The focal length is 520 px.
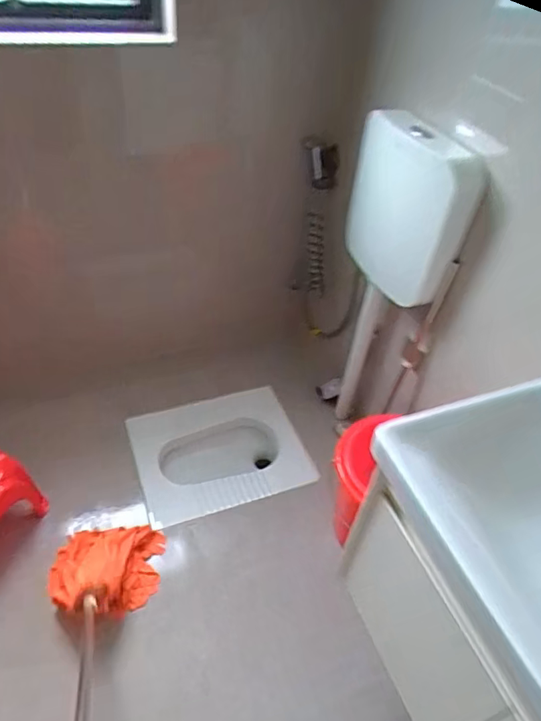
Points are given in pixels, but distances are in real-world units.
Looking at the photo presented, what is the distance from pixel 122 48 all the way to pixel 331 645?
1714 millimetres

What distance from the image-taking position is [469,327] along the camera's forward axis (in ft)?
4.497

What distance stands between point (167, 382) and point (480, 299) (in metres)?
1.367

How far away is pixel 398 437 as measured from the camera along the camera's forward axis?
83.3 centimetres

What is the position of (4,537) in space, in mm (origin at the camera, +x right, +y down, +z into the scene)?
(-770, 512, 1504)

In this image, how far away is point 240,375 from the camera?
2313mm

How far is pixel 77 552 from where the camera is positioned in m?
1.450

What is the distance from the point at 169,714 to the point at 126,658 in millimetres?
171

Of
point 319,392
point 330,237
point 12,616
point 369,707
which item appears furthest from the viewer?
point 319,392

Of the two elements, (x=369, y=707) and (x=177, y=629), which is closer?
(x=369, y=707)

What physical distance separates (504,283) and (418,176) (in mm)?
342

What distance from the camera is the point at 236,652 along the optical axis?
1331 millimetres

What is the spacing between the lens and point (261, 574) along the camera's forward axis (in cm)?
145.6

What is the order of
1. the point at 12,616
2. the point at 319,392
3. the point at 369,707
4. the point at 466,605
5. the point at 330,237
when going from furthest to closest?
the point at 319,392 > the point at 330,237 > the point at 12,616 > the point at 369,707 > the point at 466,605

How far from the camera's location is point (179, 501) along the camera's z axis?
1791mm

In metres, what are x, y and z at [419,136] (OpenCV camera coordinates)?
(0.358, -0.538, 1.249)

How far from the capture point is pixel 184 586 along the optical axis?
1438mm

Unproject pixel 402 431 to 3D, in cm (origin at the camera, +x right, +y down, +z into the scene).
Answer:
(21.2, 11.4, 83.9)

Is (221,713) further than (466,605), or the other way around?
(221,713)

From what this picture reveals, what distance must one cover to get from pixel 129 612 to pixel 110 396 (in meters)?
1.024

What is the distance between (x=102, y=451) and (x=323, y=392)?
3.052ft

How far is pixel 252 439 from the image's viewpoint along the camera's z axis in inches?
74.98

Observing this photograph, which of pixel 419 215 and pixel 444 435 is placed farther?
pixel 419 215
